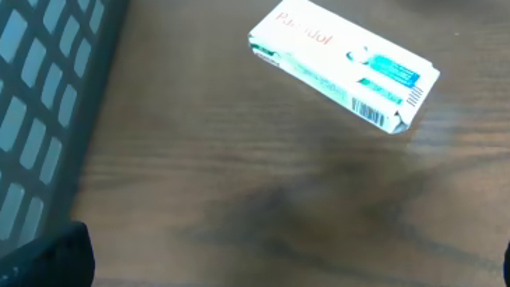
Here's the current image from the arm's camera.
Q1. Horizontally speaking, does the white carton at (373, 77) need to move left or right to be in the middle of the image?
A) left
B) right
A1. A)

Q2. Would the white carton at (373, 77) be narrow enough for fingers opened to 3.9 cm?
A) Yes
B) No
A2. B)

